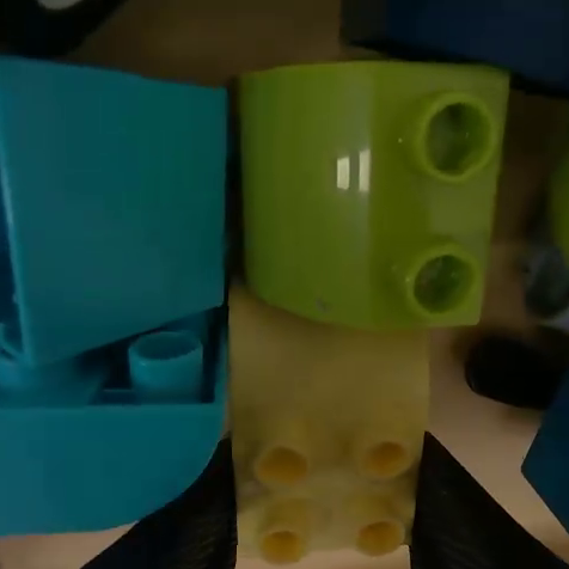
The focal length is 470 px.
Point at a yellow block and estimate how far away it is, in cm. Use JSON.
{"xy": [331, 387], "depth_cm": 7.2}
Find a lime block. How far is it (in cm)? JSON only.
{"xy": [367, 193], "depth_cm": 5.2}
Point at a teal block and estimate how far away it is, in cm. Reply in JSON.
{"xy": [111, 203], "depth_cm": 5.2}
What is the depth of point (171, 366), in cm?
6.0
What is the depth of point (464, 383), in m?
0.101
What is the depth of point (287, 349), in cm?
7.1
